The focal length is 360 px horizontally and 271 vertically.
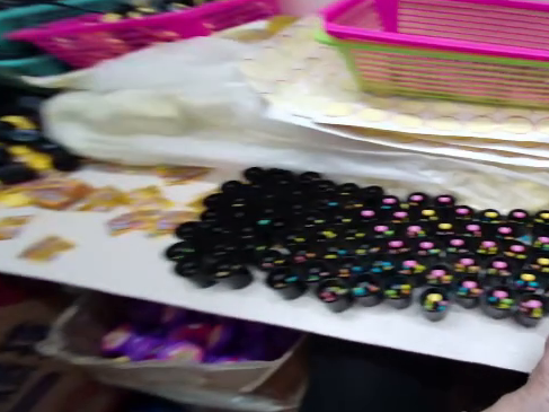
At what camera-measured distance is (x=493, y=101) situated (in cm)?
38.9

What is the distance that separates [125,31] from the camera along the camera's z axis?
624 mm

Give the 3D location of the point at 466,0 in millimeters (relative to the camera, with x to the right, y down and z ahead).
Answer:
(252, -403, 465)

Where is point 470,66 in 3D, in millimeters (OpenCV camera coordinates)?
(196, -207, 351)

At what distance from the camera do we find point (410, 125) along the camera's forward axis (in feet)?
1.362

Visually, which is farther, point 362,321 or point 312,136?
point 312,136

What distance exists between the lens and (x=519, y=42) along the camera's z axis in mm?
451

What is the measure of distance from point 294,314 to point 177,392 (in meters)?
0.246

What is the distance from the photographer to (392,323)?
0.345 meters

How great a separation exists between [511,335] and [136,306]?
0.550 m

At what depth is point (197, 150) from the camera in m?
0.613

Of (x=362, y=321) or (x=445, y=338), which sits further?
(x=362, y=321)

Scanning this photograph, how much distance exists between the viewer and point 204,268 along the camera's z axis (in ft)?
1.473

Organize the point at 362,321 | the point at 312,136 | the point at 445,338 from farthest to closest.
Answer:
the point at 312,136 > the point at 362,321 > the point at 445,338

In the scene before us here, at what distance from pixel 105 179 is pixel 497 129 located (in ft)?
1.809

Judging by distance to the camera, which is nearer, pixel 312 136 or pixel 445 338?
pixel 445 338

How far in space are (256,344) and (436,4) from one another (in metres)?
0.687

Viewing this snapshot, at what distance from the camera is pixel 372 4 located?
19.97 inches

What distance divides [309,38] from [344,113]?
195 mm

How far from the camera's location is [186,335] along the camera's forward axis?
607 millimetres

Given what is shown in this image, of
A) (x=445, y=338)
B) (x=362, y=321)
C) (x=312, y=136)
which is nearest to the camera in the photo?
(x=445, y=338)

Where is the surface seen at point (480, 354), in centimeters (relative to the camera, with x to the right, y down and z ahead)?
(16.9, 18.1, 28.6)

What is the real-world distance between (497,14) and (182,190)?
57.3cm
